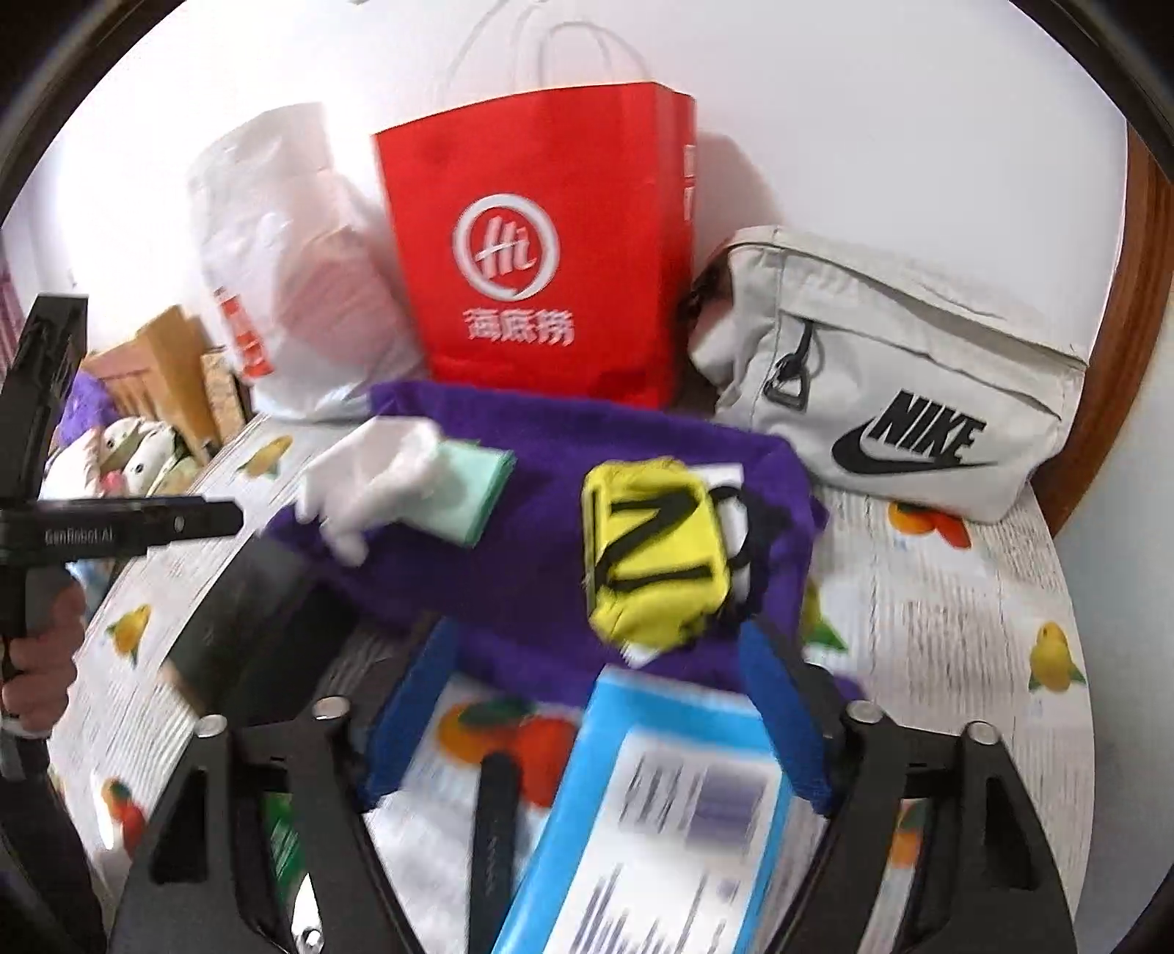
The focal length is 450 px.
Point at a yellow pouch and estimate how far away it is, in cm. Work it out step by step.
Position in the image: (658, 571)
Edge pixels: (648, 460), (663, 651)
Apparent size = sqrt((663 - 648)**2 + (651 - 460)**2) = 192 px
True size ~ 10.3 cm
Distance = focal length * true size / apparent size = 450 * 10.3 / 192 = 24.1 cm
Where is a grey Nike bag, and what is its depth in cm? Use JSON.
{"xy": [915, 385], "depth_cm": 24.3}
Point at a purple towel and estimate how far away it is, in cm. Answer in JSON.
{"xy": [515, 591], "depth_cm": 26.8}
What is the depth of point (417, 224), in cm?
29.2
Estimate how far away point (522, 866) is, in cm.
16.0
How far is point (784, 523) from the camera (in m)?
0.247
